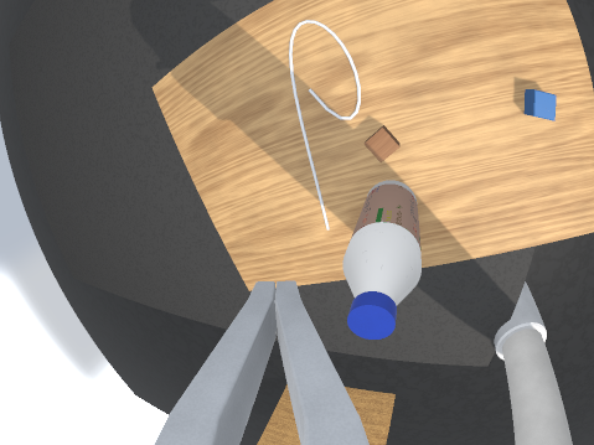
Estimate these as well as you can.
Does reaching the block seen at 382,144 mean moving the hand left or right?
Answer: Right
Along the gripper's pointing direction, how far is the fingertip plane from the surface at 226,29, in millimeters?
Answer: 226 mm
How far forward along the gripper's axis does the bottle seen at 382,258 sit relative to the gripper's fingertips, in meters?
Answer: 0.044 m
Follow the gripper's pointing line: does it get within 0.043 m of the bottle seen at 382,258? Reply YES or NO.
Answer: NO
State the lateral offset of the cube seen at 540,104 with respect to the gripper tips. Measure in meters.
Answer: Right: 0.250 m
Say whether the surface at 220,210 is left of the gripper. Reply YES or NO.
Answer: YES
